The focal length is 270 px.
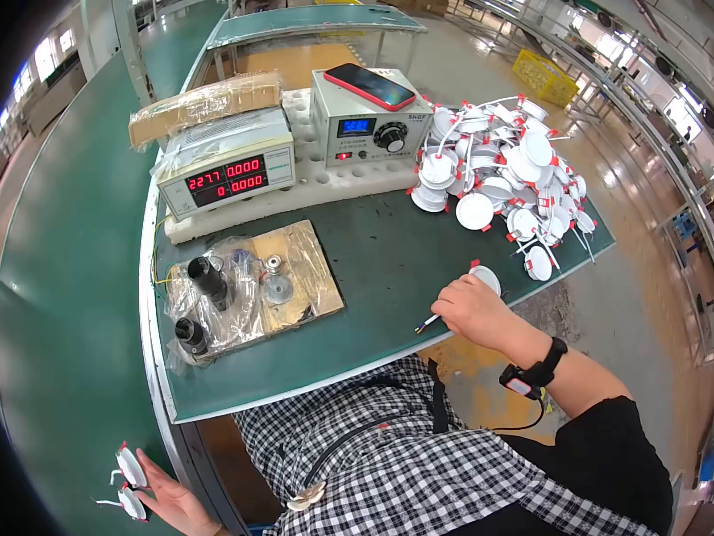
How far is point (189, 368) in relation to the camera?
356mm

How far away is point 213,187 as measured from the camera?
0.359 meters

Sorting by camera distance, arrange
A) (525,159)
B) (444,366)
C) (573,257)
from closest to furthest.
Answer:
(525,159)
(573,257)
(444,366)

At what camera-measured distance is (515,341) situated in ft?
1.009

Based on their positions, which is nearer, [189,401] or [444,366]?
[189,401]

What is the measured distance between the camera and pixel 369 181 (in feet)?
1.635

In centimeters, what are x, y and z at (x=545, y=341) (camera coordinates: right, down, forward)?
(24.8, 10.0, 29.1)

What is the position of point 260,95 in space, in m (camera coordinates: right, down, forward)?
(-0.174, -0.288, 0.377)

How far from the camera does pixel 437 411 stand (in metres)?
0.362

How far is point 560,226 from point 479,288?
1.096ft

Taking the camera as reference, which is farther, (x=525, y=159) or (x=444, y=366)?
(x=444, y=366)

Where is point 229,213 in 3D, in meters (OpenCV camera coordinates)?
(-0.232, -0.096, 0.450)

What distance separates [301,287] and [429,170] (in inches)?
12.15

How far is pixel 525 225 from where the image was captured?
48.7cm

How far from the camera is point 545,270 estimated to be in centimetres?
46.8

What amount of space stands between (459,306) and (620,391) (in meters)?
0.274

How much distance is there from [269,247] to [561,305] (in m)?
1.630

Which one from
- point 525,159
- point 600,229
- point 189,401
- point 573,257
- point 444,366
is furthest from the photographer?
point 444,366

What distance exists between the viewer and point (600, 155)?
2.379 m

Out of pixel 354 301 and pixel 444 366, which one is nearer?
pixel 354 301

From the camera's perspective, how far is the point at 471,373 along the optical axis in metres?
1.088

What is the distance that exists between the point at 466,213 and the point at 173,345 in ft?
1.846

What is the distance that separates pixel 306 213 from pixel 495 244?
379 millimetres
